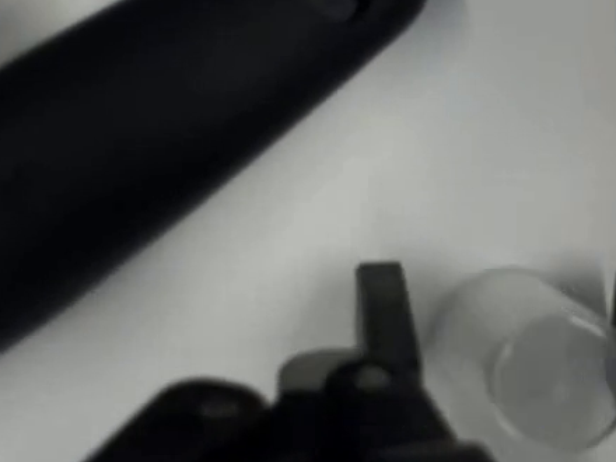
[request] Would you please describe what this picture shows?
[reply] A blurry close-up shows a dark gripper over a pale surface, with a long black object at the upper left and a translucent, cup-like object at the lower right.
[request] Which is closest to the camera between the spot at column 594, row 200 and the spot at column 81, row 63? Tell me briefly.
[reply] It's the spot at column 81, row 63.
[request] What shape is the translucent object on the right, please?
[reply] Roughly cylindrical, with a round end
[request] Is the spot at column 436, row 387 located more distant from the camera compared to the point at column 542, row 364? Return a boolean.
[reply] true
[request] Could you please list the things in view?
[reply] Long black object, translucent cylindrical object, dark gripper, pale surface
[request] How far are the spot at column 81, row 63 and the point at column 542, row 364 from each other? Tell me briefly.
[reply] It's about 0.080m.
